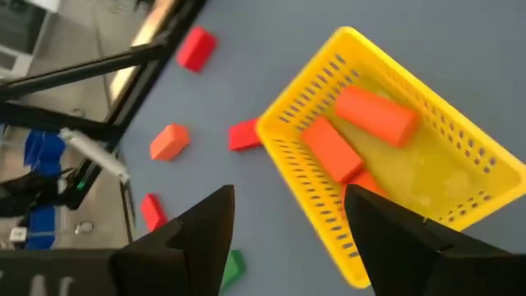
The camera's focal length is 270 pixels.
Rebuilding this photo as paper cutout layers, should the orange-red block at (x=342, y=164) be placed behind the red block at (x=198, y=48)?
No

If the orange-red block at (x=342, y=164) were knocked straight sideways toward the farther of the photo's left and right edges, which edge would it head for, right or left?
Left

If the red block at (x=198, y=48) and the orange-red block at (x=342, y=164) traded places, would the orange-red block at (x=342, y=164) then be on the right or left of the red block at (x=198, y=48) in the photo?
Left

